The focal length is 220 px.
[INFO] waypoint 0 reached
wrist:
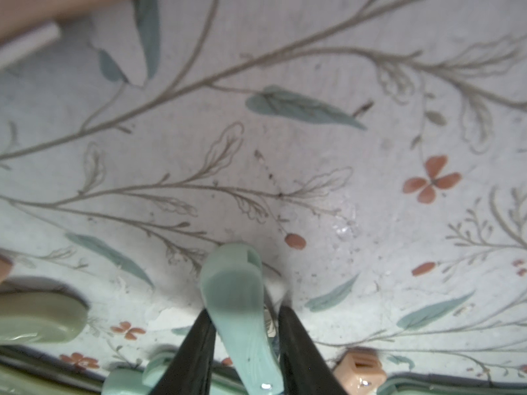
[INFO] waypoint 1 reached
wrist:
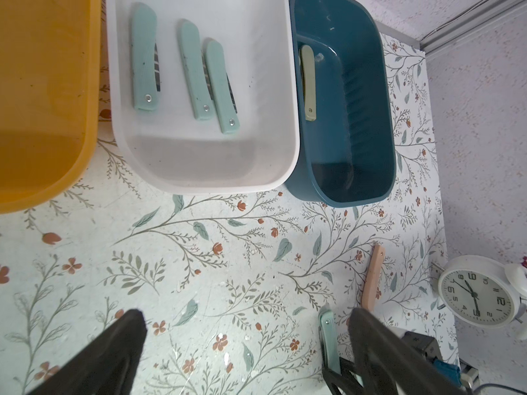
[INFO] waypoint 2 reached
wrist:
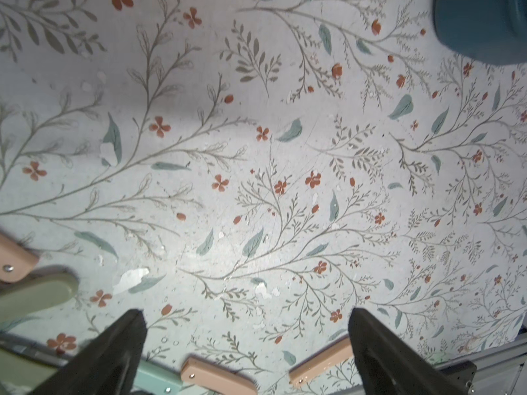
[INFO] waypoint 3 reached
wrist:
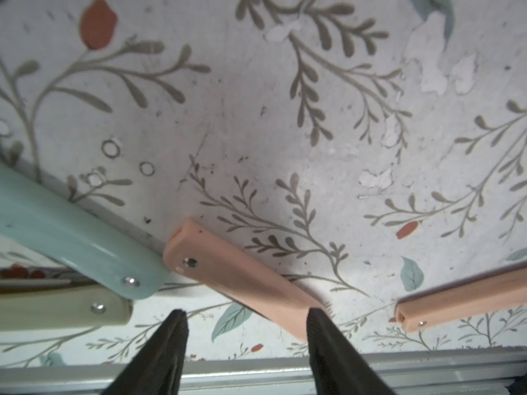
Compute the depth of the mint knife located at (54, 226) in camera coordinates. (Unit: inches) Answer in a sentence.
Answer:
The camera is separated from the mint knife located at (54, 226) by 2.8in.
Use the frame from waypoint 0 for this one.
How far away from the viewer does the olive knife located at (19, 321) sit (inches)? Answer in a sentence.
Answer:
In camera coordinates, the olive knife located at (19, 321) has a depth of 3.1in.
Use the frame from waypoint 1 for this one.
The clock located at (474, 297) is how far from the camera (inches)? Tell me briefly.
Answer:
The depth of the clock located at (474, 297) is 17.4in.
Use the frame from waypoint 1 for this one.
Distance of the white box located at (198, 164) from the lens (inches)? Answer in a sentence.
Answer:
Seen from the camera, the white box located at (198, 164) lies at a depth of 9.0in.
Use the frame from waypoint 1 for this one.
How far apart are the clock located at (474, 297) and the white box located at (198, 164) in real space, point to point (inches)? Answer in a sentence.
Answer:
The estimated distance from the white box located at (198, 164) to the clock located at (474, 297) is 21.8in.
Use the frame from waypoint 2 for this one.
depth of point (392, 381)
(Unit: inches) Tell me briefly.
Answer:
The distance from the camera to point (392, 381) is 2.7in.
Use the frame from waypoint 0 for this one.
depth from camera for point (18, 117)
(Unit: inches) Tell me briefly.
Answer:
The camera is separated from point (18, 117) by 2.0in.
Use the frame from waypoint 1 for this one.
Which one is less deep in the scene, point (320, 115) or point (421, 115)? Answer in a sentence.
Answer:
Of point (320, 115) and point (421, 115), nearest the camera position is point (320, 115).
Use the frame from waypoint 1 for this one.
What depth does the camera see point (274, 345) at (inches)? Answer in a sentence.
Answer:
Seen from the camera, point (274, 345) lies at a depth of 10.4in.
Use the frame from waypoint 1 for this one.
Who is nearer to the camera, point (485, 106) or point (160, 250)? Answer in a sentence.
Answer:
Of point (485, 106) and point (160, 250), nearest the camera position is point (160, 250).
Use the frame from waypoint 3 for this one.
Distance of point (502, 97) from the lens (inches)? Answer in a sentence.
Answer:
Relative to the camera, point (502, 97) sits at a depth of 3.3in.
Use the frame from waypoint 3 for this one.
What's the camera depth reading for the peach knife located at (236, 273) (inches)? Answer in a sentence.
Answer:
From the lens, the peach knife located at (236, 273) is about 3.7in away.
